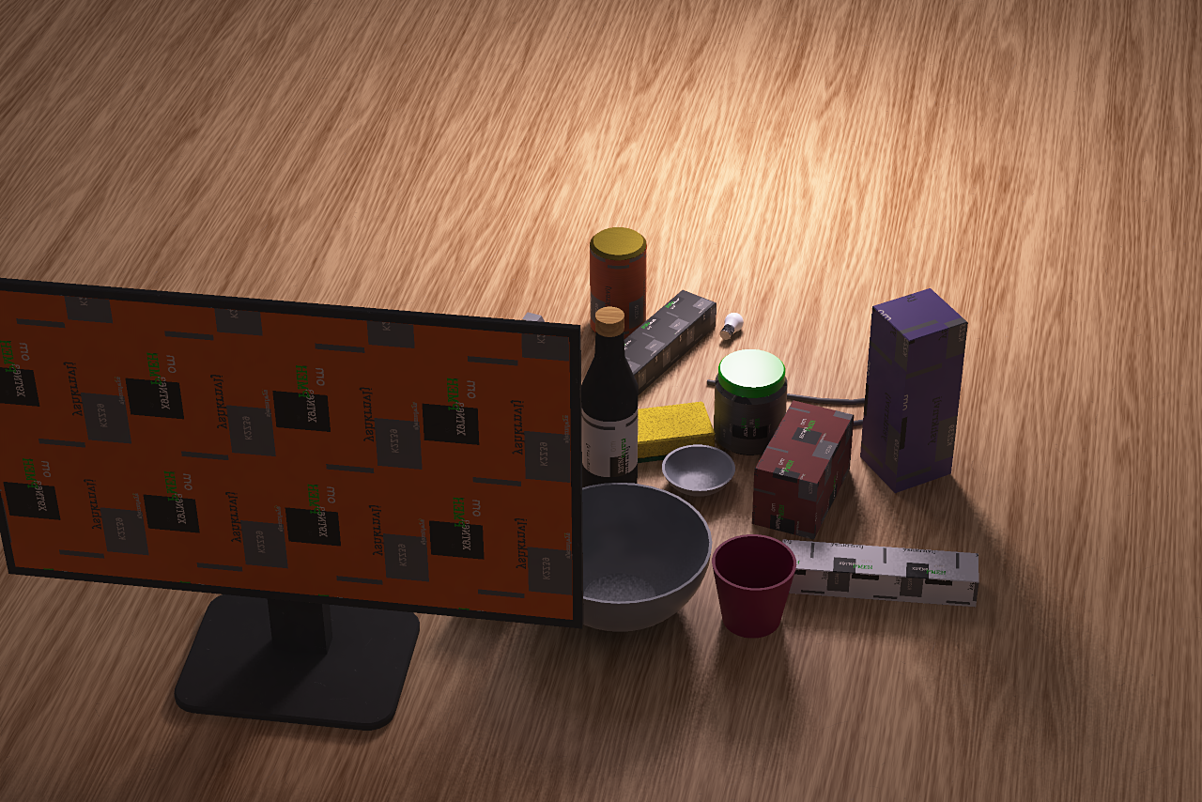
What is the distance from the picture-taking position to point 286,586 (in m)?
2.324

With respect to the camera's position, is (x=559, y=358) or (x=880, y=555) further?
(x=880, y=555)

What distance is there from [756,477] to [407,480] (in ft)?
1.491

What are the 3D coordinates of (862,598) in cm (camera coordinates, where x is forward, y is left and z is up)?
(246.5, -26.9, -20.3)

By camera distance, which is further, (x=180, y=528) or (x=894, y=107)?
(x=894, y=107)

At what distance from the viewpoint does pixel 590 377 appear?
8.214 ft

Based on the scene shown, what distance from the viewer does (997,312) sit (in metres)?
2.868

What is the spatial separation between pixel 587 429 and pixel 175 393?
1.664ft

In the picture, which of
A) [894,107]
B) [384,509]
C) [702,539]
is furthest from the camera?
[894,107]

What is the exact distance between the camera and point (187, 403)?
2202mm

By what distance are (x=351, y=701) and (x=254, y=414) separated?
32.1 centimetres

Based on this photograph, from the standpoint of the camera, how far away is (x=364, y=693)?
92.26 inches

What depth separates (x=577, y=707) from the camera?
7.682 ft

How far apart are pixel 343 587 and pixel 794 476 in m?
0.499

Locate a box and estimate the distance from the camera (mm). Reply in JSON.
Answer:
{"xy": [913, 389], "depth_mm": 2518}

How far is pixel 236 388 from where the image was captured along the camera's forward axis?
2183mm

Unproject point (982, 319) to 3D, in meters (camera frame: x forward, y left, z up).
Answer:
(2.856, -0.455, 0.097)

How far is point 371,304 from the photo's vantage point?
288.3 cm
